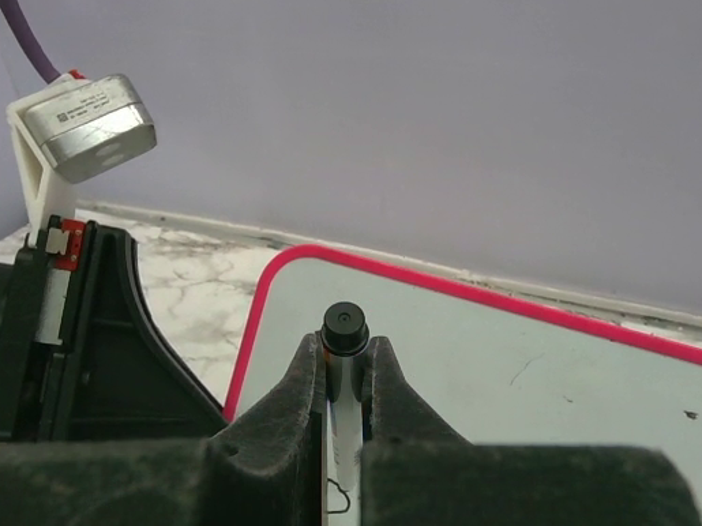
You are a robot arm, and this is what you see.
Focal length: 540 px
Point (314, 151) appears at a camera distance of 633 mm.
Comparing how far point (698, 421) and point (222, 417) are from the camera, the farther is point (222, 417).
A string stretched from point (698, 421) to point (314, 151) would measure 515 mm.
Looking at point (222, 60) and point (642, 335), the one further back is point (222, 60).
